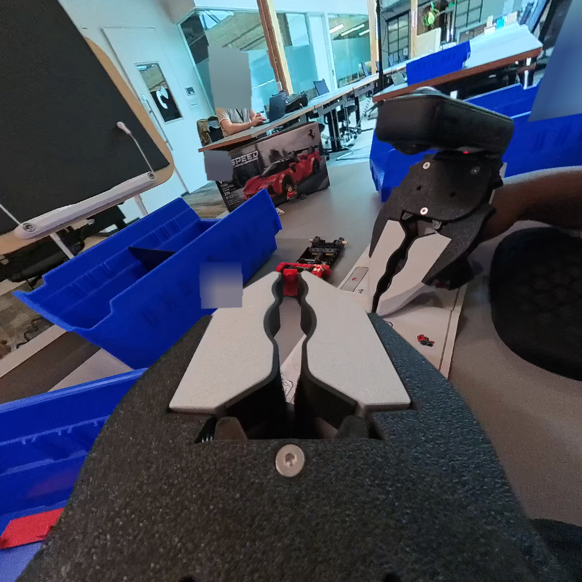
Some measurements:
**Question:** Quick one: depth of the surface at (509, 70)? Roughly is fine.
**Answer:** roughly 121cm

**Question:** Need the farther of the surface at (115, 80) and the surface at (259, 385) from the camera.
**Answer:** the surface at (115, 80)

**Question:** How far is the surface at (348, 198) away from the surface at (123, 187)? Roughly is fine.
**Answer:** roughly 42cm

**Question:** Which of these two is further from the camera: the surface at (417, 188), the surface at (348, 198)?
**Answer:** the surface at (348, 198)

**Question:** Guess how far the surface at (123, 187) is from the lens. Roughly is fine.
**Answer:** roughly 40cm

